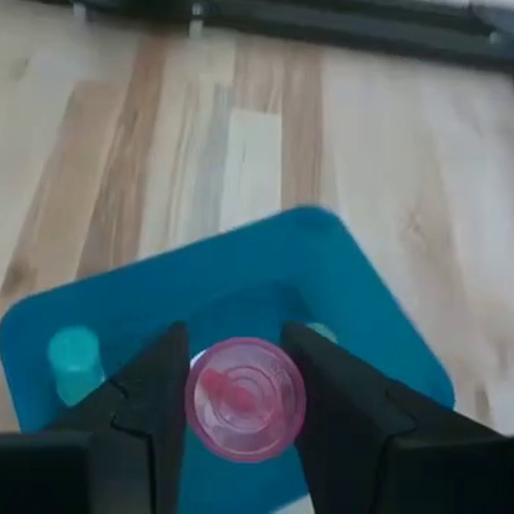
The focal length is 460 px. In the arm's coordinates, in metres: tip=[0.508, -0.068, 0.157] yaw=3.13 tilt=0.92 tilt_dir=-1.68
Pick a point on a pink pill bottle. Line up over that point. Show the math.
Pink pill bottle: pixel (243, 397)
Going straight down, the gripper lands at: (174, 452)
Gap right in the picture ≈ -0.004 m
Gap up in the picture ≈ -0.020 m (as if seen from straight overhead; perspective puts the point's pixel above the landing spot)
Picture right, in the arm's axes = (cos(yaw), sin(yaw)) = (cos(3.13), sin(3.13)) = (-1.000, 0.012)
Picture up, in the arm's axes = (-sin(yaw), cos(yaw)) = (-0.012, -1.000)
Move = gap right × picture right + gap up × picture up = -0.004 × (-1.000, 0.012) + (-0.020) × (-0.012, -1.000) = (0.004, 0.020) m
Target = tip + move = (0.508, -0.068) + (0.004, 0.020) = (0.512, -0.048) m
Distance to move = √(0.004² + 0.020²) = 0.02040 m
Lined up to begin with (within 0.02 m)? 0.02040 ≥ 0.02, so no
